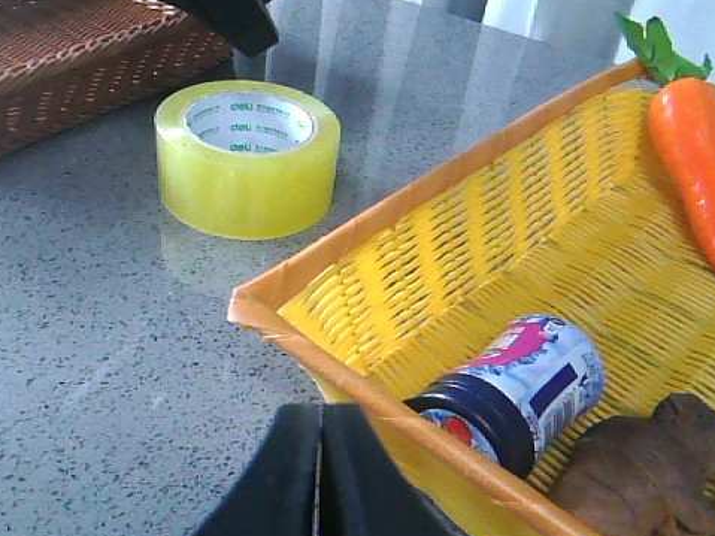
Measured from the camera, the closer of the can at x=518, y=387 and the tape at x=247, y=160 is the can.
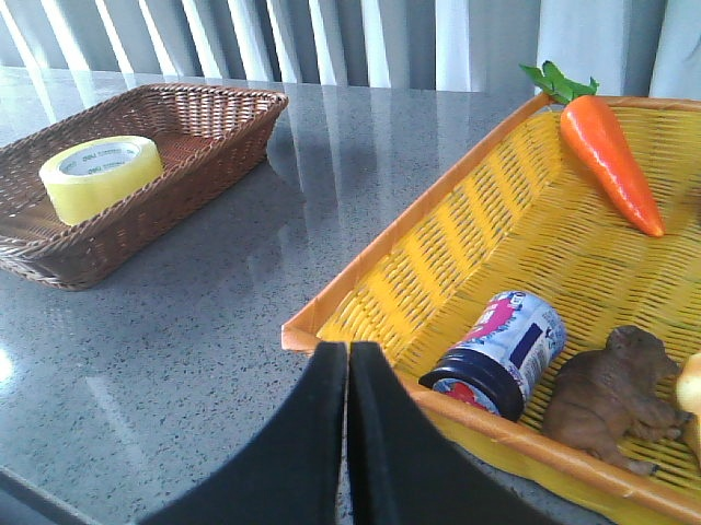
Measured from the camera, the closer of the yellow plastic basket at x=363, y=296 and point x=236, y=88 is the yellow plastic basket at x=363, y=296.
